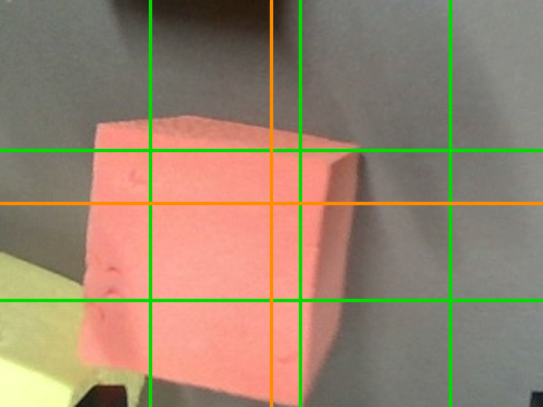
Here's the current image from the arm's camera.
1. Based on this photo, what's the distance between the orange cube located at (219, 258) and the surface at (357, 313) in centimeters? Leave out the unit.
7.2
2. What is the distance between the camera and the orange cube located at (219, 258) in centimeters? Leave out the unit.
17.1
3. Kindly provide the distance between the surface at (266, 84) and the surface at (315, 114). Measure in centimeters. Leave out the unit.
1.9
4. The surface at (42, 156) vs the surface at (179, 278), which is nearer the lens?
surface at (179, 278)
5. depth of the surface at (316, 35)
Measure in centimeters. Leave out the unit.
21.6
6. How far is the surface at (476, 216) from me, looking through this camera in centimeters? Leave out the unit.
21.1
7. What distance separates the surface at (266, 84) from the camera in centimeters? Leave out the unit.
22.2
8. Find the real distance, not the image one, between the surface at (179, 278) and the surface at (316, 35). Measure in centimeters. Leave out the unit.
9.1
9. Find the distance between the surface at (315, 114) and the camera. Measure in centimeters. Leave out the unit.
22.0
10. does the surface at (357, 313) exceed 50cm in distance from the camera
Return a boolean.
false
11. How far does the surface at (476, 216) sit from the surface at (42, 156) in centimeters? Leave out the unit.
14.9
